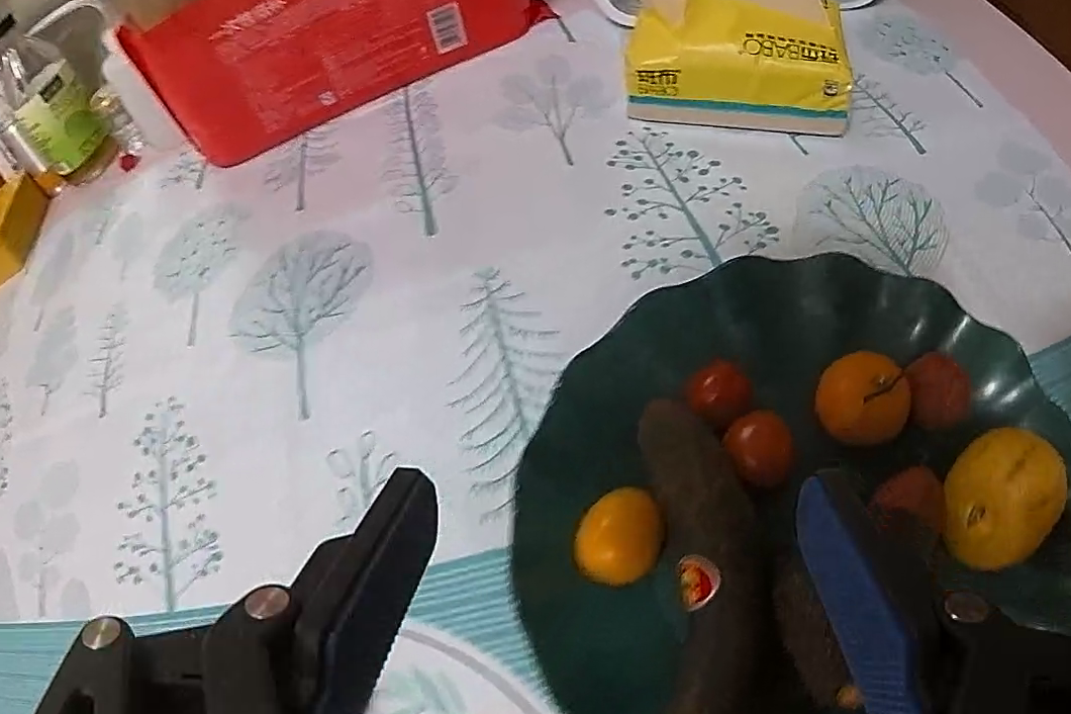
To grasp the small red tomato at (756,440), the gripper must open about 1.0 inches.
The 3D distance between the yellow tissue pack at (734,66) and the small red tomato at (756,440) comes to 8.3 inches.
